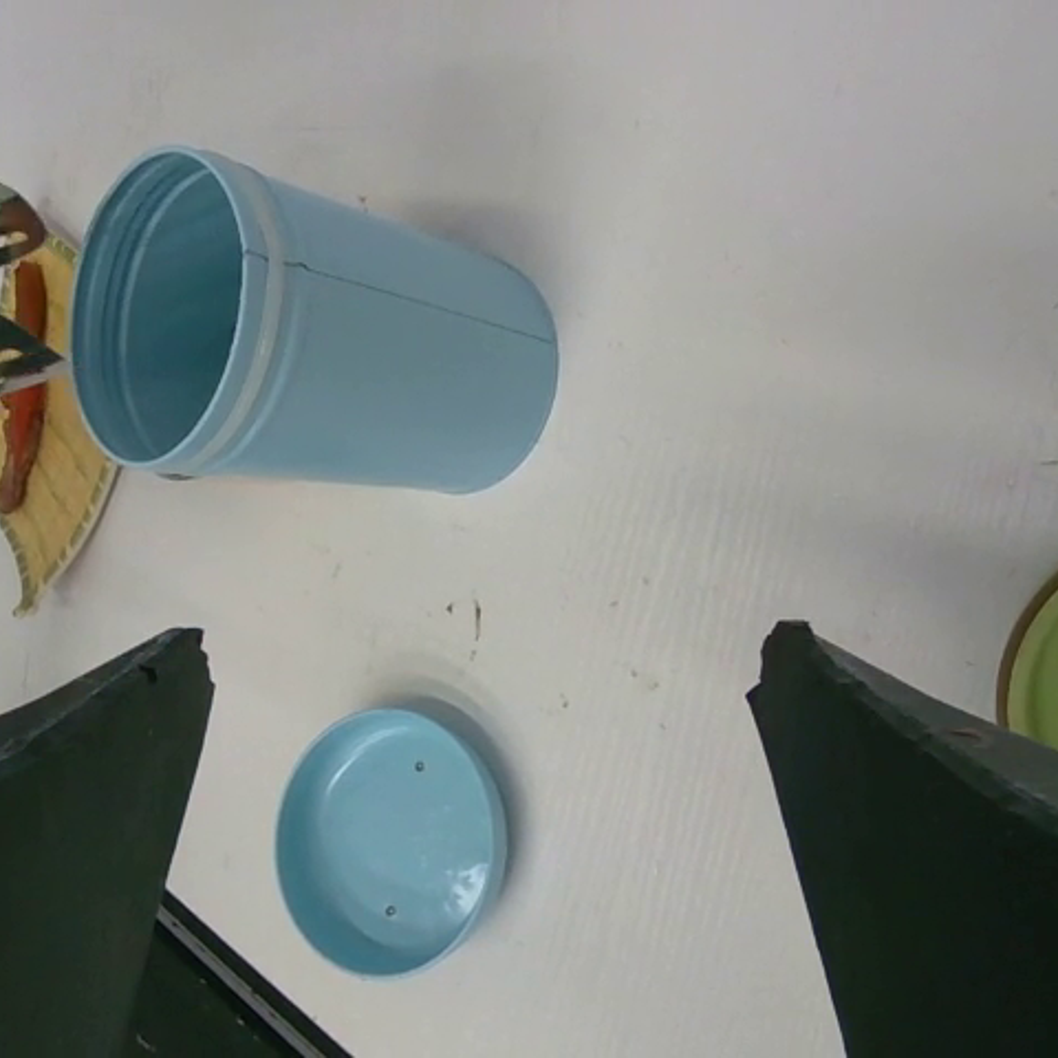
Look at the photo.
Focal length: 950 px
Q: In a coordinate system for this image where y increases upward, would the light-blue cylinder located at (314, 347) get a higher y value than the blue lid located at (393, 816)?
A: yes
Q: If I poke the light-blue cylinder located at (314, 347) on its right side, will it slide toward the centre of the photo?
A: no
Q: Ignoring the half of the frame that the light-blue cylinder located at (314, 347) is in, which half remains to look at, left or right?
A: right
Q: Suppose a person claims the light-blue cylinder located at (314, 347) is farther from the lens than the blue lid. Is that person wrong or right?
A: wrong
